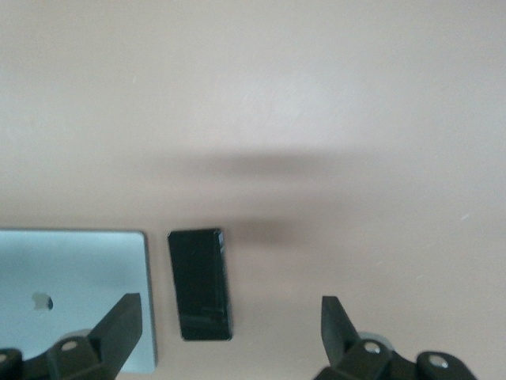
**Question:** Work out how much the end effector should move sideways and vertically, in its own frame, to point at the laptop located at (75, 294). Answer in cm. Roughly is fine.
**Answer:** 24 cm to the left, 11 cm down

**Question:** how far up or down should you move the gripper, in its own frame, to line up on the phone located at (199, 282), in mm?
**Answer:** 90 mm down

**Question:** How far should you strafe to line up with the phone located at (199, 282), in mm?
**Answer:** 61 mm to the left

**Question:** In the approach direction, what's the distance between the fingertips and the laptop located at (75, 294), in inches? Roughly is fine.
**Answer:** 10 in

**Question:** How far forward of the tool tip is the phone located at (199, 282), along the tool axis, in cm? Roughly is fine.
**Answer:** 24 cm

